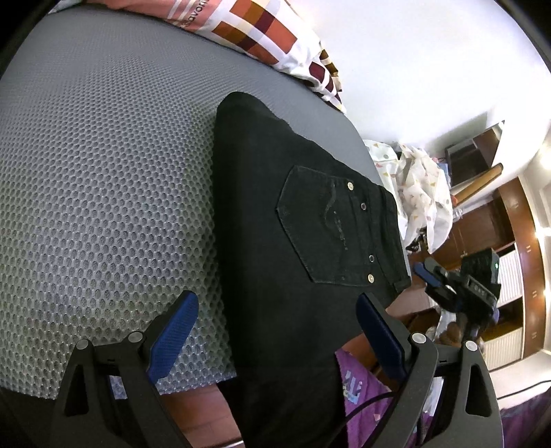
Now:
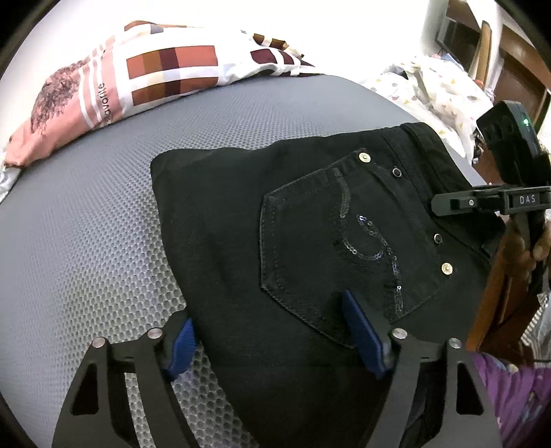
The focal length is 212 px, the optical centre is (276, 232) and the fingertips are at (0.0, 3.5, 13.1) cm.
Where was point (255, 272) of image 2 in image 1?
[275, 199]
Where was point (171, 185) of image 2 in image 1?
[254, 122]
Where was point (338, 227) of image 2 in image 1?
[323, 209]
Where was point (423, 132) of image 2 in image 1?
[390, 198]
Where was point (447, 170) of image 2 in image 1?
[394, 226]
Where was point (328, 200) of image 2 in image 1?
[324, 192]
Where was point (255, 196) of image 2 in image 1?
[288, 161]
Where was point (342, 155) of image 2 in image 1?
[339, 175]
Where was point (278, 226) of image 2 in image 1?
[295, 186]
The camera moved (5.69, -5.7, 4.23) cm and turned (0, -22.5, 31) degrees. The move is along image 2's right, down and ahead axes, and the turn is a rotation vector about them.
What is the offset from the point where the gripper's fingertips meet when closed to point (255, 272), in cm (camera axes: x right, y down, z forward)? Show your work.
Match in image 1: (275, 199)
Lens distortion: small
Corrected for the turn = (275, 199) rotated by (0, 22.5, -31) degrees = (339, 179)
Disparity in y = 179 - 272 = -93 px
Pixels from centre = 179 - 232 = -53 px
Depth = (focal length · move down - pixels from centre · move ahead) / disparity = (212 · (-5.7) - (-53) · 4.23) / (-93) = (-1208.4 - (-224.19)) / (-93) = -984.21 / (-93) = 10.6 cm
Right of the camera = (x - centre x) · depth / focal length = (255 - 276) · 10.6 / 212 = -1.1 cm
Down from the camera = (y - centre y) · depth / focal length = (272 - 232) · 10.6 / 212 = 2.0 cm
From the fingertips = (right, down, depth) - fingertips = (-1.1, 2.0, 10.6) - (0.0, 3.5, 13.1) = (-1.1, -1.5, -2.5) cm
Would closing now pinch that exact spot? no
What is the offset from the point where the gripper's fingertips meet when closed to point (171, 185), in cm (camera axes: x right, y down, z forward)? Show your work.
Match in image 1: (254, 122)
Lens distortion: noticeable, but triangulation still works here
Corrected for the turn = (254, 122) rotated by (0, 22.5, -31) degrees = (281, 129)
Disparity in x = 281 - 171 = 110 px
Pixels from centre = 281 - 276 = 5 px
Depth = (focal length · move right - pixels from centre · move ahead) / disparity = (212 · 5.69 - 5 · 4.23) / 110 = (1206.28 - 21.15) / 110 = 1185.13 / 110 = 10.8 cm
Right of the camera ≈ -6.0 cm
Down from the camera ≈ -2.7 cm
From the fingertips = (right, down, depth) - fingertips = (-6.0, -2.7, 10.8) - (0.0, 3.5, 13.1) = (-6.0, -6.2, -2.3) cm
Would closing now pinch that exact spot? no
